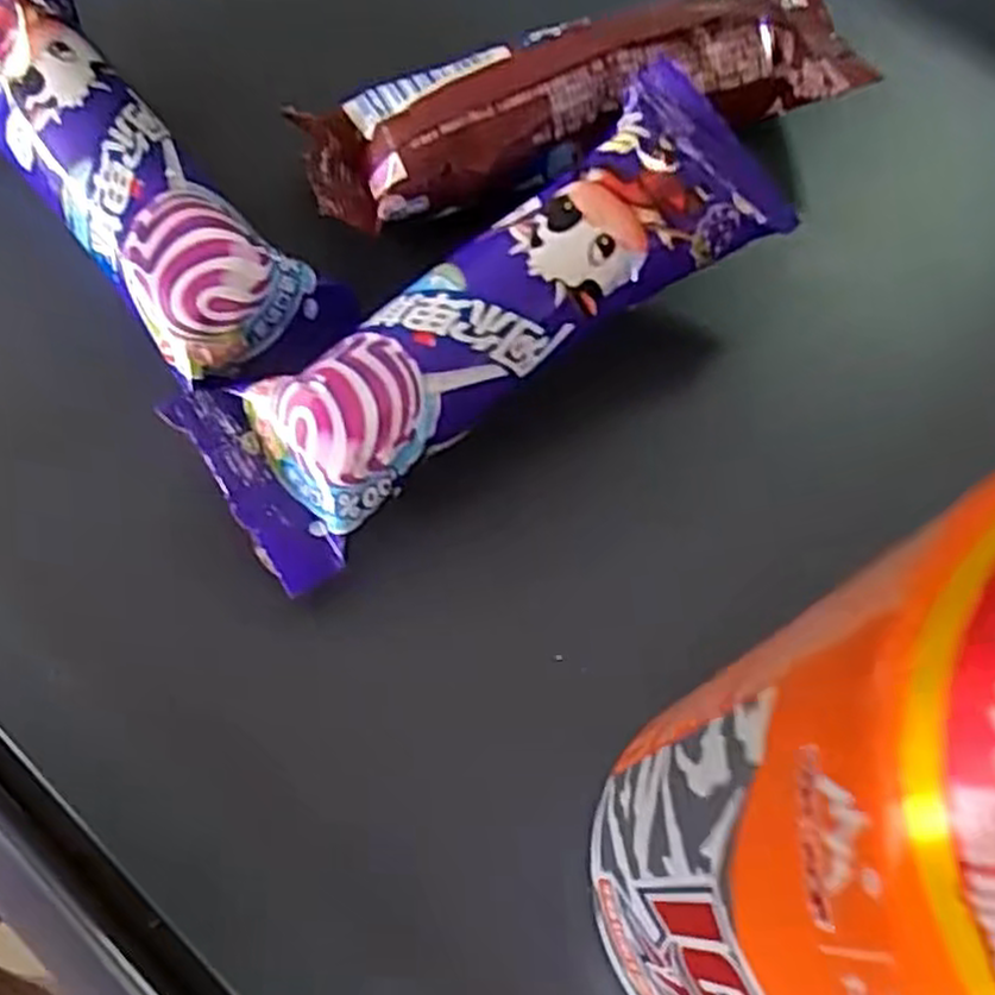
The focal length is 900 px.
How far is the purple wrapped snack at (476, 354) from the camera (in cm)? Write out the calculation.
Edges: (234, 516), (754, 153)
Actual span ≈ 11.4 cm
Apparent span = √((754 - 234)² + (516 - 153)²) = 634 px
Depth = focal length × actual span / apparent span = 900 × 11.4 / 634 = 16.2 cm
